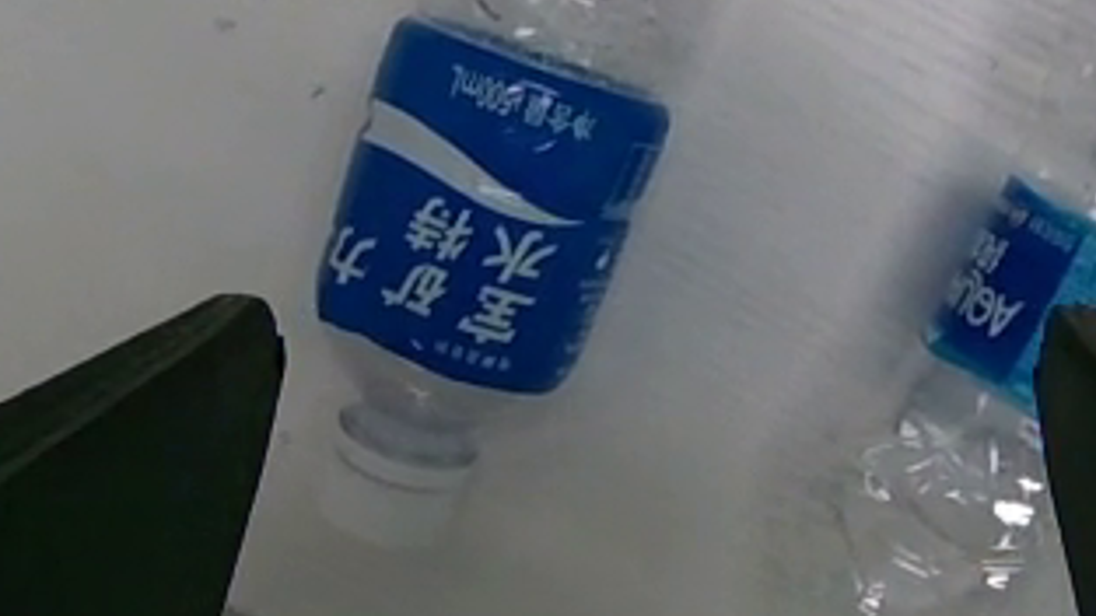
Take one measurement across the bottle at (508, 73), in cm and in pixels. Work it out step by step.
True span ≈ 6.2 cm
Opposite edges: (394, 33), (668, 130)
Span in the image = √((668 − 394)² + (130 − 33)²) = 291 px
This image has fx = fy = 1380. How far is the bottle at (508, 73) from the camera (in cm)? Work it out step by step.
Depth = focal length × true span ÷ span in the image = 1380 × 6.2 ÷ 291 = 29.4 cm
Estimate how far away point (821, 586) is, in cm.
34.6
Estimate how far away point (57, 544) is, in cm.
10.2
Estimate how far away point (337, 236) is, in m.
0.294
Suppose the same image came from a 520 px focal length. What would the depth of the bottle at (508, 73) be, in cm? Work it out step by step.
Depth = focal length × true span ÷ span in the image = 520 × 6.2 ÷ 291 = 11.1 cm
